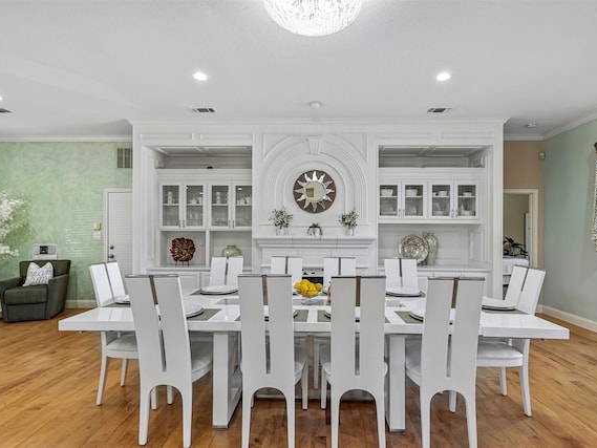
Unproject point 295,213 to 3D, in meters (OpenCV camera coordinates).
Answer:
(-0.04, -0.14, 4.98)

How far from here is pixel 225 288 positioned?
325 centimetres

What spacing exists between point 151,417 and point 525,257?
556 cm

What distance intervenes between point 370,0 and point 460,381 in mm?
2326

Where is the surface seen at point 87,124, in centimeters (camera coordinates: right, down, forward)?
(-292, -138, 523)

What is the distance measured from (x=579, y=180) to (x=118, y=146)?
6.62 m

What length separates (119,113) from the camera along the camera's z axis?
4751 mm

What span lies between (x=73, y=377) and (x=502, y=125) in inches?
213

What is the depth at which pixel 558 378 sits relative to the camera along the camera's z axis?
310 centimetres

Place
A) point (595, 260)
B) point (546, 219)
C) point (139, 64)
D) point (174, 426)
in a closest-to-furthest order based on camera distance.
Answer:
point (174, 426) < point (139, 64) < point (595, 260) < point (546, 219)

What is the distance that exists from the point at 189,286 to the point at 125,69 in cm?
282

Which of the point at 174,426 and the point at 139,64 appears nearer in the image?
the point at 174,426

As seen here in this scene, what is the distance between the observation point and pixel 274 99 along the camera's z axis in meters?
4.12

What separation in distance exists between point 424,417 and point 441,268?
318 centimetres

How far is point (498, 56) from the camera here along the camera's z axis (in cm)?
300

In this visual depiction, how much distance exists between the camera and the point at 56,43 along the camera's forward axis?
116 inches

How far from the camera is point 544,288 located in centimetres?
545

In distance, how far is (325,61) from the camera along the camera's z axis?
3158 mm

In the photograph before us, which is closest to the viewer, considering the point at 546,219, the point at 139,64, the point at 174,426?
the point at 174,426

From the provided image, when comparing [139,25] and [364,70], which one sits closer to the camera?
[139,25]

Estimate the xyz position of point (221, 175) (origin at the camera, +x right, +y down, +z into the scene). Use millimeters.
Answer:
(-1101, -697, 5388)

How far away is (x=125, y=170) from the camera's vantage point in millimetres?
5886
